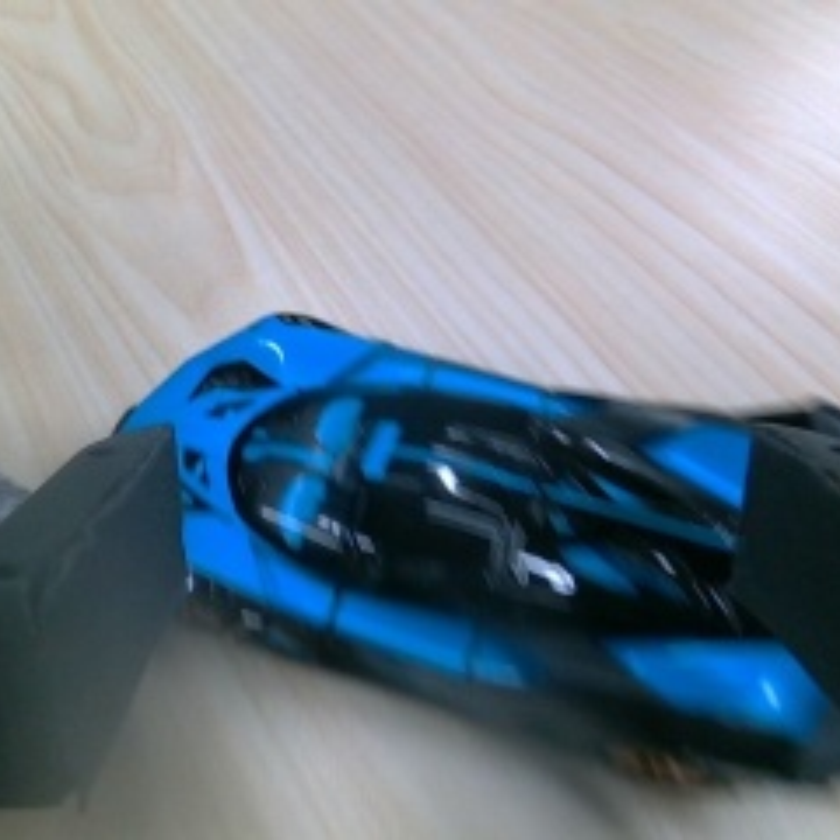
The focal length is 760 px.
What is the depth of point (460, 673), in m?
0.126
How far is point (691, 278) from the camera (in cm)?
20.0
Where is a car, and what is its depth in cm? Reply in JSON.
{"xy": [460, 526], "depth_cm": 13.1}
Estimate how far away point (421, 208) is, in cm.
22.2
